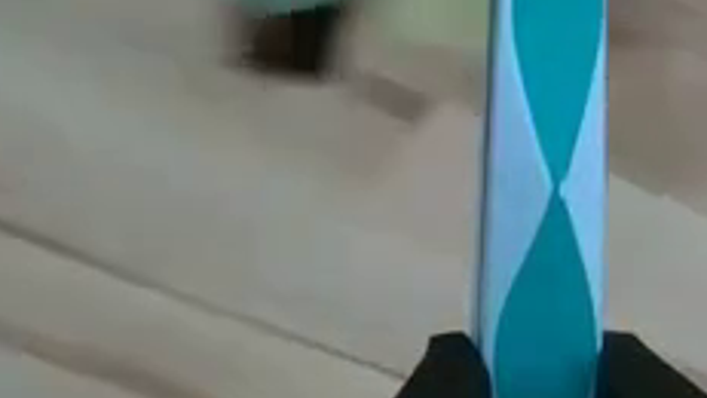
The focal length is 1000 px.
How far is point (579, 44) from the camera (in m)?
0.092
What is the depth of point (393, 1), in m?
0.210
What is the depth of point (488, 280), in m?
0.094
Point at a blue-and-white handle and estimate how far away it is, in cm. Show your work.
Position in the image: (540, 274)
Edges: (485, 145), (604, 147)
Span in pixels = sqrt((604 - 485)^2 + (147 - 145)^2) = 119 px
Physical span ≈ 1.1 cm
Depth = focal length * physical span / span in pixels = 1000 * 1.1 / 119 = 9.2 cm
